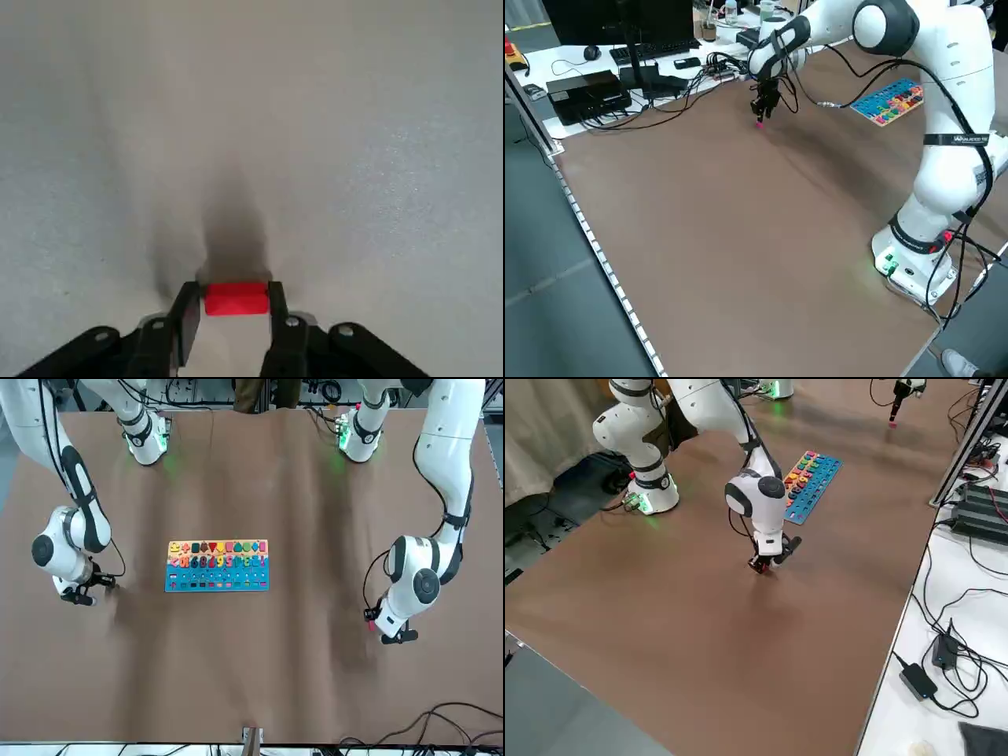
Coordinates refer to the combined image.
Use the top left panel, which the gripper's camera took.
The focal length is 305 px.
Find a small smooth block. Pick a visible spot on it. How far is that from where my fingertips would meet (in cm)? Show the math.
Where the fingertips would meet: pixel (235, 296), depth: about 15.6 cm
Small smooth block: pixel (235, 299), depth: about 15.1 cm
Forward = object depth - fingertip depth = 15.1 - 15.6 = -0.5 cm
Right of the fingertips: about 0.0 cm
Down from the fingertips: about 0.0 cm
Total distance = sqrt(forward^2 + right^2 + down^2) = sqrt((-0.5)^2 + 0.0^2 + 0.0^2) = 0.5 cm
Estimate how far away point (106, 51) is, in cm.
13.5
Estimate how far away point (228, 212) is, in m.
0.153
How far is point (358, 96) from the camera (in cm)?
14.2
